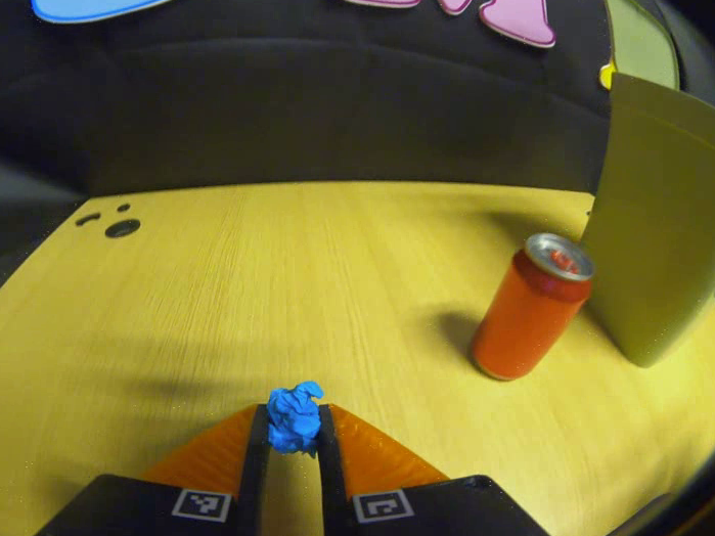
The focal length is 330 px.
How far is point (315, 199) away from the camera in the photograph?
18.64 inches

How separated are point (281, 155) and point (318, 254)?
0.209 m

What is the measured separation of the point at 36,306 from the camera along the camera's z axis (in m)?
0.220

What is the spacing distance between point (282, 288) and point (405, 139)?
329mm

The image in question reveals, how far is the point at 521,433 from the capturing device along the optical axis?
0.633 ft

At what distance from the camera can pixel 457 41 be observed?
331 millimetres

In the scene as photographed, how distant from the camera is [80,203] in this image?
411 mm

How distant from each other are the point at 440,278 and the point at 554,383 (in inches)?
6.74

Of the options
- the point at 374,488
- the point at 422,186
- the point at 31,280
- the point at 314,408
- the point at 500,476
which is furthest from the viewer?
the point at 422,186

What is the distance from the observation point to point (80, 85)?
25.4 cm

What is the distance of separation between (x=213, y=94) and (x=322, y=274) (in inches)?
12.01

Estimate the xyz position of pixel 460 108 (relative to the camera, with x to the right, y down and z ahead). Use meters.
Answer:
(0.169, -0.266, 0.427)

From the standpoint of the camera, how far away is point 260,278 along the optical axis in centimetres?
31.1

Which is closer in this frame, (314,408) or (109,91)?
(314,408)

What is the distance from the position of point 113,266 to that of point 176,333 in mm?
153

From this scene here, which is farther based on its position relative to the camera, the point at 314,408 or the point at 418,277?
the point at 418,277

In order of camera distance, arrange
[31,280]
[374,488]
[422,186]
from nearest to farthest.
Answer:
[374,488] → [31,280] → [422,186]

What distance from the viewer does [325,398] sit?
21.1cm

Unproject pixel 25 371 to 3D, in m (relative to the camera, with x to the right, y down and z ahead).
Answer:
(-0.275, 0.106, 0.156)

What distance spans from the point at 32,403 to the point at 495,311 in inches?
14.61

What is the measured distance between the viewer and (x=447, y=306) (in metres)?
0.307

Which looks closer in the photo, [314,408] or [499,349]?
[314,408]

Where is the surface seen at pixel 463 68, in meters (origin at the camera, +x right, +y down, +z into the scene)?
(0.170, -0.315, 0.369)
